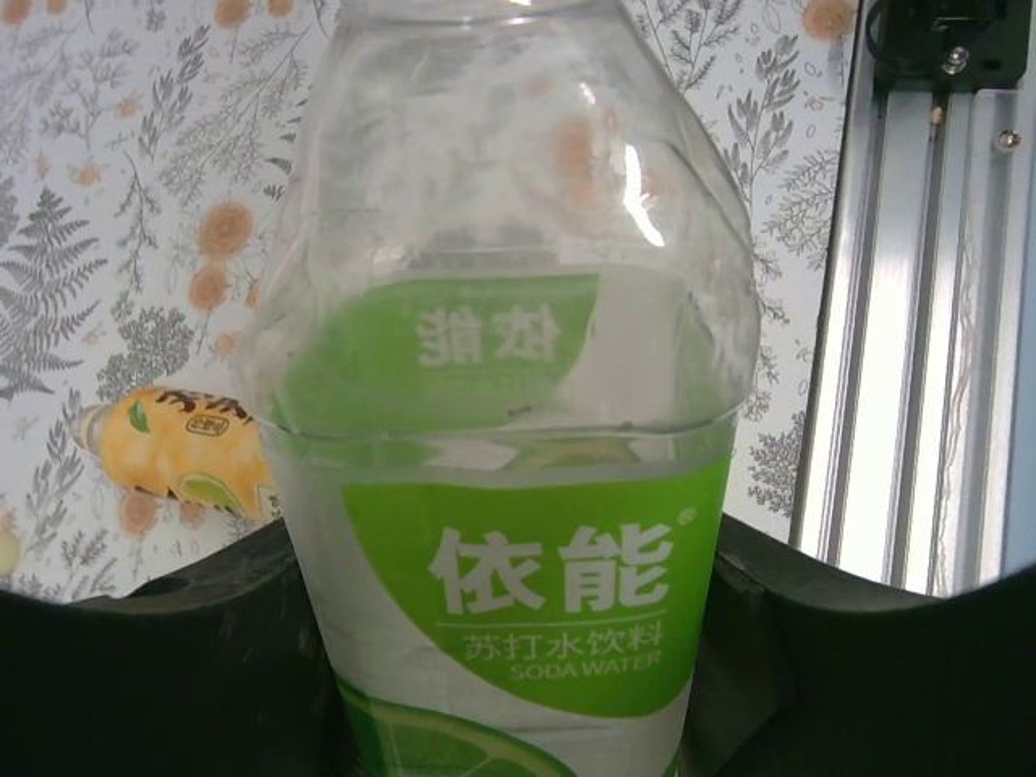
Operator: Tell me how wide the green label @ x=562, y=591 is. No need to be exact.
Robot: 4 cm
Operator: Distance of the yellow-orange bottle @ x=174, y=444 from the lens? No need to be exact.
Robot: 32 cm
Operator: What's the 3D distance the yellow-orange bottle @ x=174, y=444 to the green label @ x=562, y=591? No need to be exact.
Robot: 31 cm
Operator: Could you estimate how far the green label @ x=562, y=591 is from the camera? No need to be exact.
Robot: 7 cm
